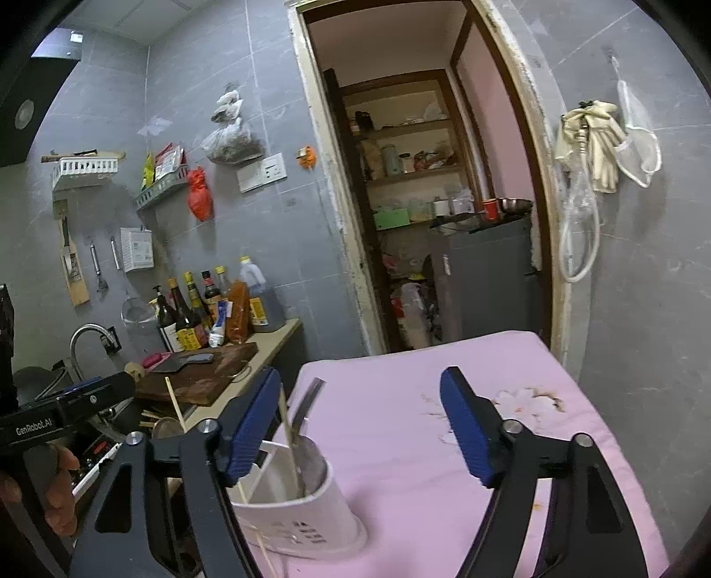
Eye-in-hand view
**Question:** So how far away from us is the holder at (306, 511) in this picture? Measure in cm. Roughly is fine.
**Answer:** Around 15 centimeters

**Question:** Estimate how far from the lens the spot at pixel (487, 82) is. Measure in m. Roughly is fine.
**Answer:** Around 1.03 meters

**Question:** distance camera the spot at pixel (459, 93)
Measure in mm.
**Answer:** Around 1472 millimeters

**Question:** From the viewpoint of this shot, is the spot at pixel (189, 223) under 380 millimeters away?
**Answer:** No

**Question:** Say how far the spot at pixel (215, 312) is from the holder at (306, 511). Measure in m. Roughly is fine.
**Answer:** Around 0.88 meters

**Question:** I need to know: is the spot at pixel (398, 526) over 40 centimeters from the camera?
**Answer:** No

